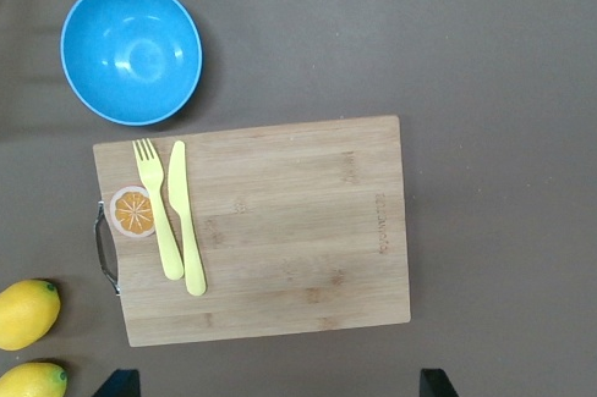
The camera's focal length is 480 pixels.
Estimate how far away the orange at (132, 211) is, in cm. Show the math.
Physical size ≈ 5.6 cm
Edges: (132, 186), (132, 236)
Size in pixels = 236 - 186 = 50 px
Depth = focal length * physical size / size in pixels = 480 * 5.6 / 50 = 53.8 cm
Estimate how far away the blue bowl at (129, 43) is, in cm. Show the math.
Physical size ≈ 13.2 cm
Edges: (61, 52), (201, 52)
Size in pixels = 201 - 61 = 140 px
Depth = focal length * physical size / size in pixels = 480 * 13.2 / 140 = 45.3 cm
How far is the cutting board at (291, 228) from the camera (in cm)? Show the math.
Physical size ≈ 32.3 cm
Edges: (114, 244), (404, 219)
Size in pixels = sqrt((404 - 114)^2 + (244 - 219)^2) = 291 px
Depth = focal length * physical size / size in pixels = 480 * 32.3 / 291 = 53.3 cm
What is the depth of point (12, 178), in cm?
52.5
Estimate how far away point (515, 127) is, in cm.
52.1
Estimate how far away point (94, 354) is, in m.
0.565
